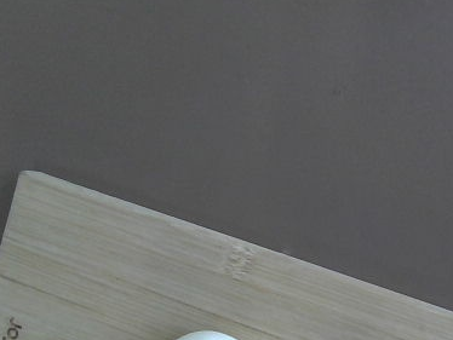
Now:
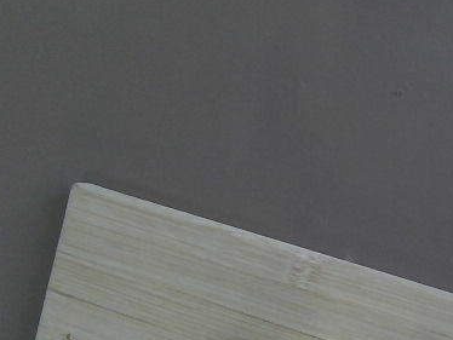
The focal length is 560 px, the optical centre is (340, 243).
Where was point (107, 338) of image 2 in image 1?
[48, 322]
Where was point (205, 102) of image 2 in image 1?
[152, 96]
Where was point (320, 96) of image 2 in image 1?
[262, 93]
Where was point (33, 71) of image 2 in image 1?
out of view
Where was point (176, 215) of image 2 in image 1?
[118, 205]
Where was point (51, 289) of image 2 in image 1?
out of view
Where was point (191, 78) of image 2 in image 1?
[140, 72]
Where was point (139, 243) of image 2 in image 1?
[82, 231]
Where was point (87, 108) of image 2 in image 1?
[39, 98]
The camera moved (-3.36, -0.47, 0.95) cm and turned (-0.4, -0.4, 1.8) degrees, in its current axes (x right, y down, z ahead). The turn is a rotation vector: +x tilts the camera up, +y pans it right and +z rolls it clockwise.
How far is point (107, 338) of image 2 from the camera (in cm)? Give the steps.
In image 1: (48, 322)
Lens distortion: small
With the camera's turn undone = (48, 322) rotated by (0.4, 0.4, -1.8) degrees = (56, 327)
Shift in x = 56 - 107 = -51 px
Pixels from centre = 56 - 340 = -284 px
Depth = (focal length * move right - pixels from centre * move ahead) / shift = (560 * (-3.36) - (-284) * 0.95) / (-51) = (-1881.6 - (-269.8)) / (-51) = -1611.8 / (-51) = 31.6 cm
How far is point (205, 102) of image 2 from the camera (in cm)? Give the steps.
In image 1: (152, 96)
Lens distortion: small
With the camera's turn undone = (152, 96) rotated by (0.4, 0.4, -1.8) degrees = (151, 98)
Shift in x = 151 - 205 = -54 px
Pixels from centre = 151 - 340 = -189 px
Depth = (focal length * move right - pixels from centre * move ahead) / shift = (560 * (-3.36) - (-189) * 0.95) / (-54) = (-1881.6 - (-179.55)) / (-54) = -1702.05 / (-54) = 31.5 cm
